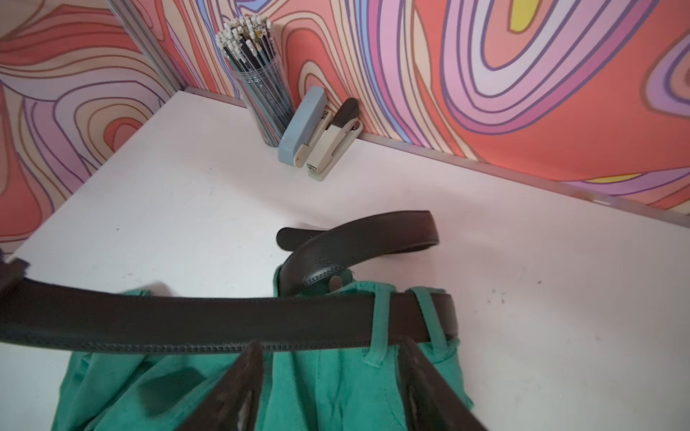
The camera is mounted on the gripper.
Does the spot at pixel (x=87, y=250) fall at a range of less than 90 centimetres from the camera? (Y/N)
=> Y
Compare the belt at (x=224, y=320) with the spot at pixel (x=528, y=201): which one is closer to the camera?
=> belt at (x=224, y=320)
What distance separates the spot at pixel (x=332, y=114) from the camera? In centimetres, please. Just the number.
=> 51.8
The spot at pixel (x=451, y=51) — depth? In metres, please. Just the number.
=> 0.338
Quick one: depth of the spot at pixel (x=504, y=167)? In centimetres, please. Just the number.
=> 42.5
